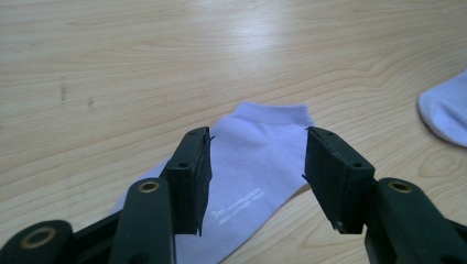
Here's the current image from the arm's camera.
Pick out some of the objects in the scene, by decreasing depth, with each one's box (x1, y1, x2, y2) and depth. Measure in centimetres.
light purple sock: [419, 69, 467, 147]; 24.5 cm
light purple sock: [175, 102, 314, 264]; 19.0 cm

